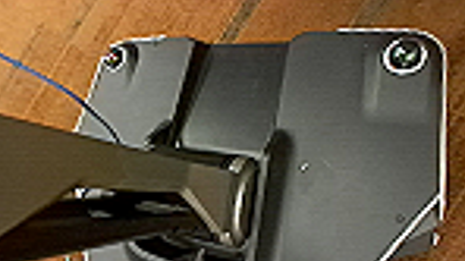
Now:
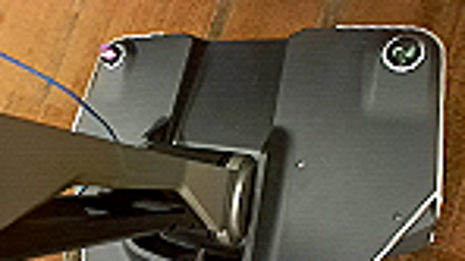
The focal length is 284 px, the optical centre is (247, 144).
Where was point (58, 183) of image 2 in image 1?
on the gripper
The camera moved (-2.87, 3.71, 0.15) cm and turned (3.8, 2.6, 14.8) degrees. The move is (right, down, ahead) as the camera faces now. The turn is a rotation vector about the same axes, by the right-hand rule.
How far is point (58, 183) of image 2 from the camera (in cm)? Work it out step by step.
Match in image 1: it moves with the camera, so can't triangulate
Depth ≈ 17.1 cm
